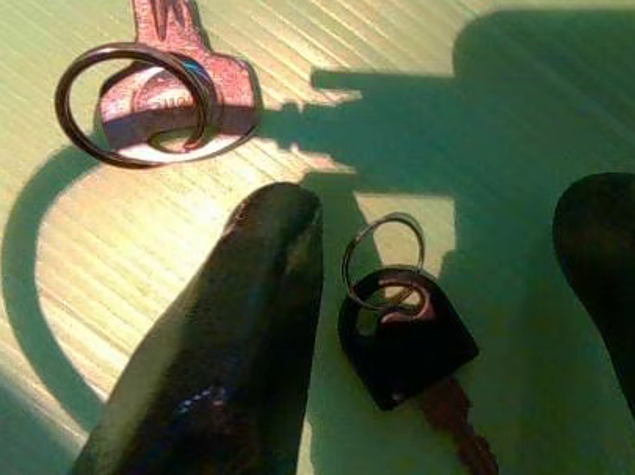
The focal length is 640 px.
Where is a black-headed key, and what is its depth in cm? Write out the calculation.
Pixel: (408, 340)
Opposite edges: (383, 409), (477, 350)
Size in pixels = √((477 − 383)² + (409 − 350)²) = 111 px
Real size ≈ 1.9 cm
Depth = focal length × real size / size in pixels = 640 × 1.9 / 111 = 11.0 cm
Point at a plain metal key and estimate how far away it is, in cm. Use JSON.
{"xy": [156, 35], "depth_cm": 11.0}
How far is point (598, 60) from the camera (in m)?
0.115
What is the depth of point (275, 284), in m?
0.071
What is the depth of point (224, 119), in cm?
11.1
